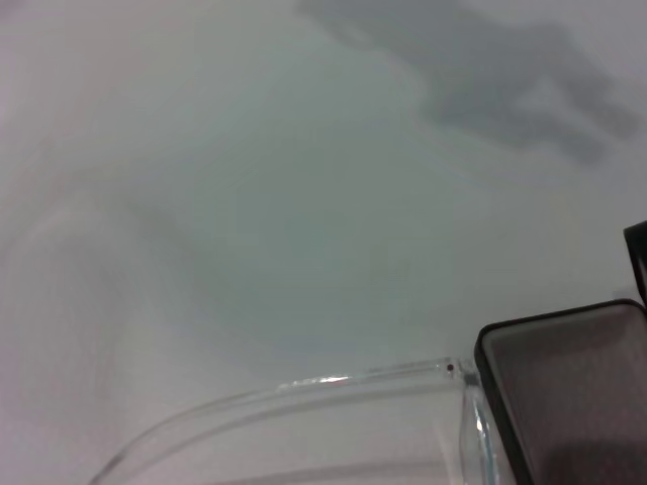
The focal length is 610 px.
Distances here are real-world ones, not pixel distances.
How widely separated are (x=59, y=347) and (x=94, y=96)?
0.129 meters

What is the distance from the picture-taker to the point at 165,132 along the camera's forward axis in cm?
28.5

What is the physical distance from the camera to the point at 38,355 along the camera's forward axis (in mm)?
234

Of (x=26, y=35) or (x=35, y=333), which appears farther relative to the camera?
(x=26, y=35)

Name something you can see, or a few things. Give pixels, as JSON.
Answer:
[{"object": "case", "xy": [565, 394]}]

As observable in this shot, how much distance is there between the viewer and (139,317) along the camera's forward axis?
23.9 cm

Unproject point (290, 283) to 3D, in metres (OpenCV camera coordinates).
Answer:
(-0.016, 0.016, 0.243)

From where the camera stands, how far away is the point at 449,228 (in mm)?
250

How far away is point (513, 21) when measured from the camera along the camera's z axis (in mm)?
306

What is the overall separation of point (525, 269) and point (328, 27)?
6.27 inches

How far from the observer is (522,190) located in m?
0.257

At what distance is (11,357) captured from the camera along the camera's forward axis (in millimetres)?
234

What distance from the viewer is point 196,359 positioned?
0.230m

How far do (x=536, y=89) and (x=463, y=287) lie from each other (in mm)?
109

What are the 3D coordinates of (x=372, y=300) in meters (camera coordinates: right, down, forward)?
(0.016, 0.022, 0.237)

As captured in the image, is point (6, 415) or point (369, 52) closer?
point (6, 415)
